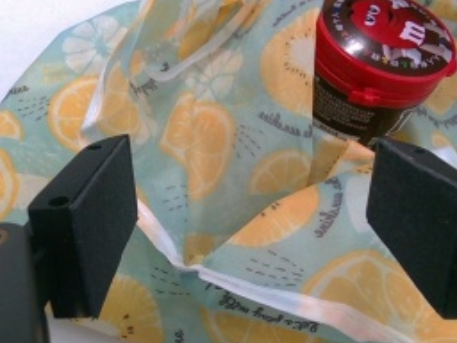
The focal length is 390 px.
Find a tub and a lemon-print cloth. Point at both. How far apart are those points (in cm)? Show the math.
Tub: at (382, 59), depth ≈ 15.7 cm
Lemon-print cloth: at (204, 138), depth ≈ 17.1 cm
Difference in the image plane ≈ 8.0 cm
Depth difference = 17.1 − 15.7 = 1.4 cm
Total distance = √(difference in the image plane² + depth difference²) = √(8.0² + 1.4²) = 8.1 cm
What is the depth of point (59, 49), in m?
0.201
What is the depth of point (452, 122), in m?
0.221
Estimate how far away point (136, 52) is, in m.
0.166
